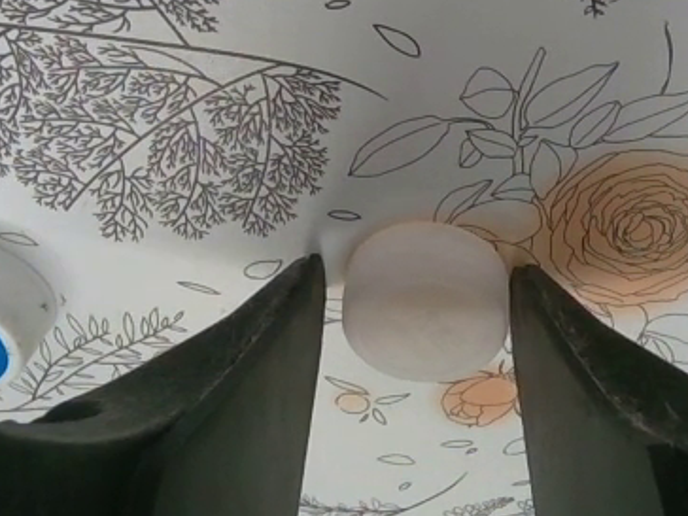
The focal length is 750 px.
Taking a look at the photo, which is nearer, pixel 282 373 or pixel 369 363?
pixel 282 373

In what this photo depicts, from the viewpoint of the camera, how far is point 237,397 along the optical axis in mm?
86

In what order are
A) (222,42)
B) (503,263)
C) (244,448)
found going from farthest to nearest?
(503,263) > (222,42) > (244,448)

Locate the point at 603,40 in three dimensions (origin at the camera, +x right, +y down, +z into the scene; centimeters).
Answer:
(4.2, -3.5, 11.3)

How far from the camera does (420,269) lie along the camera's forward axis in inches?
5.44

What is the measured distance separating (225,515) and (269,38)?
0.073 meters

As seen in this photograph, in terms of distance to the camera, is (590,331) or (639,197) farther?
(639,197)

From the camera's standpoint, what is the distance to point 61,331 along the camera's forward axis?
17.3 centimetres

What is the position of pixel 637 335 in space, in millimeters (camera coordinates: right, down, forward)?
(62, 16, 154)

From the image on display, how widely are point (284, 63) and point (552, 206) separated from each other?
5.5cm

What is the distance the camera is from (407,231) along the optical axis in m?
0.141

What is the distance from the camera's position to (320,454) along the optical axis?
0.192 meters

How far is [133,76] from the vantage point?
0.420 ft

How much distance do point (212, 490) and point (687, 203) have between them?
0.324 ft

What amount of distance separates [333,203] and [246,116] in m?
0.023

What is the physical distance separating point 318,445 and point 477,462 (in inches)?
1.55

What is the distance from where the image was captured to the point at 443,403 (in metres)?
0.175

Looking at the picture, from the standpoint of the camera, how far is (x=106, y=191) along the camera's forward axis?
0.476ft

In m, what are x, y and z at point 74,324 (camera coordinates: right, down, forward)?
(-0.058, 0.014, 0.170)

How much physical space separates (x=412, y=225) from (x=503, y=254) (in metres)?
0.019

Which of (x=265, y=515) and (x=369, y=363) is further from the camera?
(x=369, y=363)

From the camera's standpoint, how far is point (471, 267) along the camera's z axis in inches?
5.46

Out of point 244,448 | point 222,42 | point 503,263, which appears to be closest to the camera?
point 244,448
